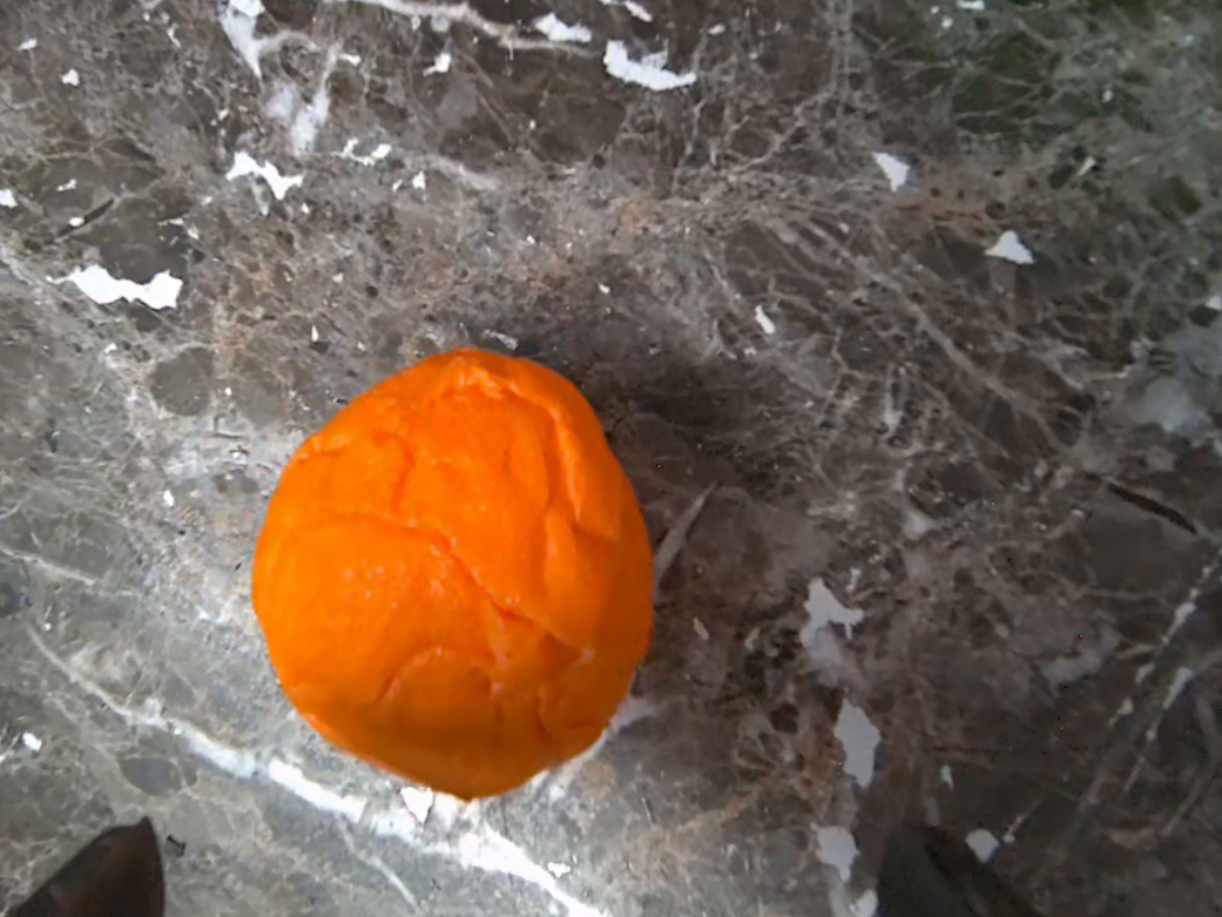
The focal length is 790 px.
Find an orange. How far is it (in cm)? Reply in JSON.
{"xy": [449, 586], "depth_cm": 11.0}
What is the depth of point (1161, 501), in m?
0.155
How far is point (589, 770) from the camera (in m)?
0.169
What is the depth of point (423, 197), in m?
0.186
